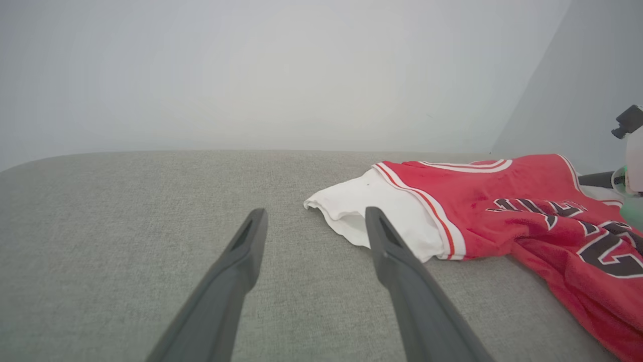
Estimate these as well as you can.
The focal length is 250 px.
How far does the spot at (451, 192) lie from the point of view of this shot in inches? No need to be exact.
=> The depth at the spot at (451, 192) is 11 inches.
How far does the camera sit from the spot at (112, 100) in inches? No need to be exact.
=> The spot at (112, 100) sits 15 inches from the camera.
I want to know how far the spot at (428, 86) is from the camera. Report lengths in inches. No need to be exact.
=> The distance between the lens and the spot at (428, 86) is 20 inches.
